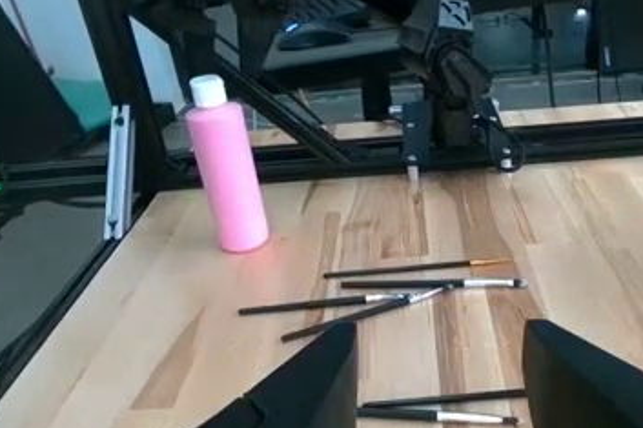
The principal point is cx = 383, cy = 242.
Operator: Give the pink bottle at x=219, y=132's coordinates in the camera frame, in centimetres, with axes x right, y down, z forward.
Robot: -15.0, -9.2, 50.6
